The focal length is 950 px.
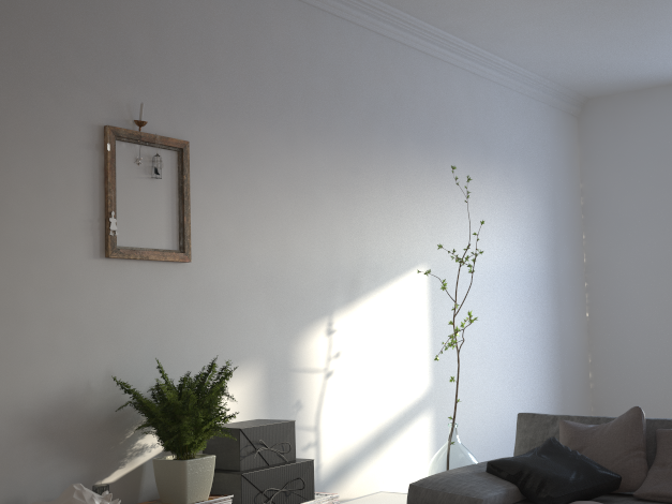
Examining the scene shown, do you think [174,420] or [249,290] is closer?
[174,420]

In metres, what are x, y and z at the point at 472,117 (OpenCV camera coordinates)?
(0.80, -0.79, 5.57)

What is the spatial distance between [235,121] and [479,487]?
1778 mm

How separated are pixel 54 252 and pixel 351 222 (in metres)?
1.68

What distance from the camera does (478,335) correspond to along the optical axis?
17.8ft

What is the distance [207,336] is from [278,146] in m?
0.93

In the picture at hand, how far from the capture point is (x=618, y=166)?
6639 mm

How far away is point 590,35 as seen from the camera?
5.32m

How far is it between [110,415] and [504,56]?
3.43 meters

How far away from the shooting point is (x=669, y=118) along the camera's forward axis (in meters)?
6.43

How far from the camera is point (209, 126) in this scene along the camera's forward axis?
12.6 feet

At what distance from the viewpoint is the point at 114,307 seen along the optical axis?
3383 mm

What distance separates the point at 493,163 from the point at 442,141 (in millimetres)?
601

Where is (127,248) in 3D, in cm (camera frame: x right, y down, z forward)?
(-74, -1, 343)

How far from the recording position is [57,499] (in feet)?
9.60

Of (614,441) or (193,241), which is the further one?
(614,441)

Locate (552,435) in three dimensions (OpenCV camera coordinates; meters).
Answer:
(1.01, 0.86, 4.39)

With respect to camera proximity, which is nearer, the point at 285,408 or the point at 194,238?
the point at 194,238

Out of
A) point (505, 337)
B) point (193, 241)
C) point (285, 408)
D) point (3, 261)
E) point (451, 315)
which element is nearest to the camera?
point (3, 261)

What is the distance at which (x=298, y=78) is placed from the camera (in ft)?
14.1

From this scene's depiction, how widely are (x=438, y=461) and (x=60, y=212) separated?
220 cm

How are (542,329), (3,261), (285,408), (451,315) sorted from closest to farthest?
(3,261) < (285,408) < (451,315) < (542,329)

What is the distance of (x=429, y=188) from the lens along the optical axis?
16.8 ft
